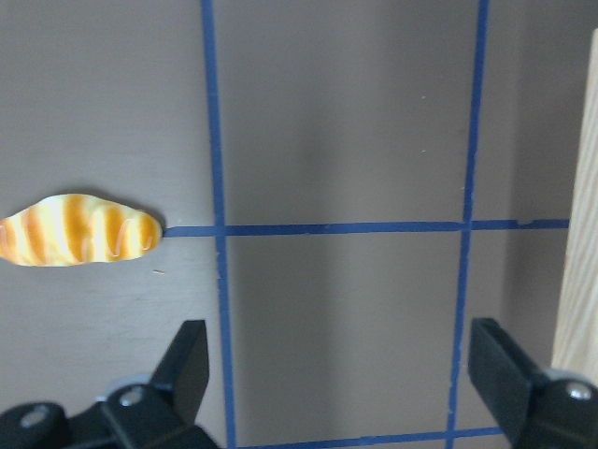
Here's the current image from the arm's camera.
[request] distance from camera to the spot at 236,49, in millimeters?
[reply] around 368 millimeters
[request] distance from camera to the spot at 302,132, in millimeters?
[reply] around 390 millimeters
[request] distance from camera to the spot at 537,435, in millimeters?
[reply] around 78 millimeters
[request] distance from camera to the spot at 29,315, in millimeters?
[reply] around 402 millimeters
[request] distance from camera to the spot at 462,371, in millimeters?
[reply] around 468 millimeters
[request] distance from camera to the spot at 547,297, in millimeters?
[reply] around 458 millimeters
